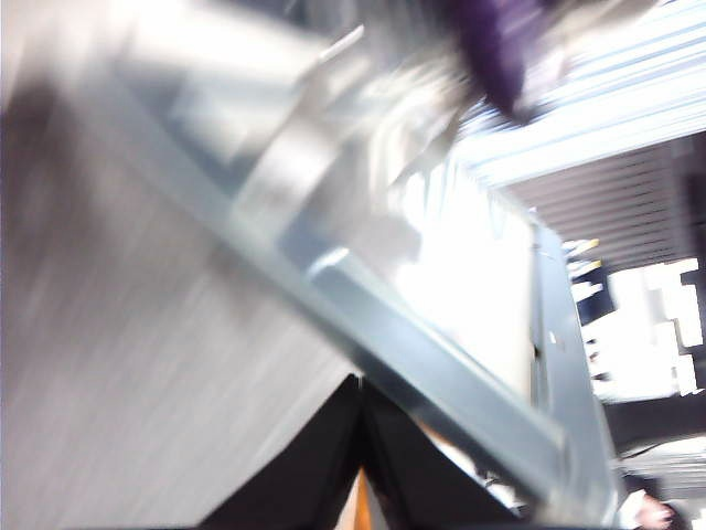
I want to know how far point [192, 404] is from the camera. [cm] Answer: approx. 19.2 cm
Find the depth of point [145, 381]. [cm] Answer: approx. 17.4 cm
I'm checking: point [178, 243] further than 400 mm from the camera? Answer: no
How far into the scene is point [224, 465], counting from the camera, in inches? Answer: approx. 7.9 in
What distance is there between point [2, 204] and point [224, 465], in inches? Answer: approx. 4.8 in
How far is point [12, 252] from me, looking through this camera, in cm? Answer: approx. 14.2 cm
